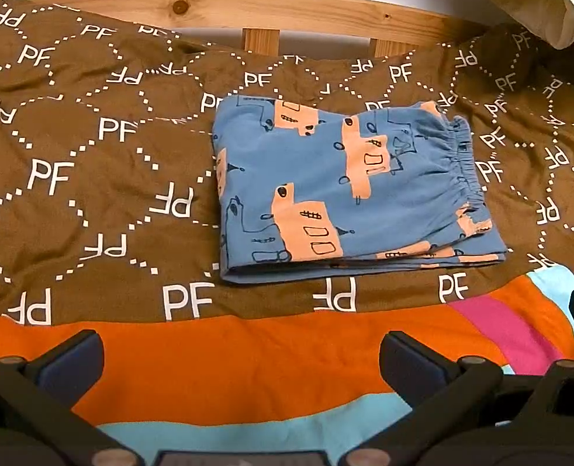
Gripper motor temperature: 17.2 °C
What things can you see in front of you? I can see a blue and orange patterned cloth, a brown bedspread with white markings and colourful bands, a wooden rail and my dark gripper fingers.
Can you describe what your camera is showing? A piece of printed fabric rests on a colourful patterned bedspread beside a wooden rail, with my gripper at the bottom of the view.
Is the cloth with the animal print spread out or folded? Folded
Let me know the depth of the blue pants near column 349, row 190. 315 mm
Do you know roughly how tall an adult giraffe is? An adult giraffe is usually about 4.5 to 5.5 metres tall.
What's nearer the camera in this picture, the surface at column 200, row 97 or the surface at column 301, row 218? the surface at column 301, row 218
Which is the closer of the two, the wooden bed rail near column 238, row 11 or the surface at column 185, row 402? the surface at column 185, row 402
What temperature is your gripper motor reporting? 17.2 °C
